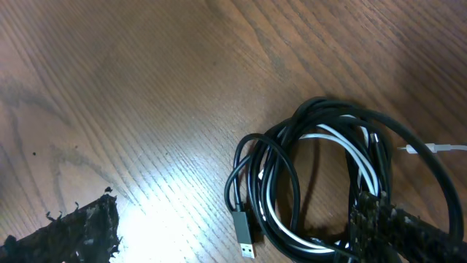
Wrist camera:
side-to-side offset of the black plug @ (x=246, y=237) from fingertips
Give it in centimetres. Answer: 1.3 cm right, roughly.
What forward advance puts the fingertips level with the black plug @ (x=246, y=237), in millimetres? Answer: 70 mm.
